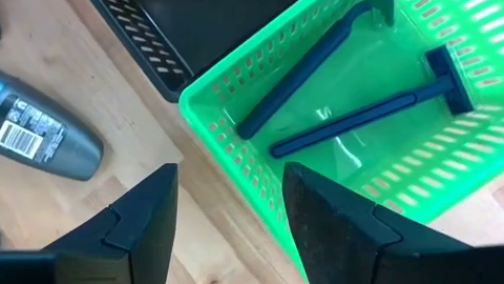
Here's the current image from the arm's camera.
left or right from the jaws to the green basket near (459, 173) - Right
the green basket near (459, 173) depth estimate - 159 millimeters
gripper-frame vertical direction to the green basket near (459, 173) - Down
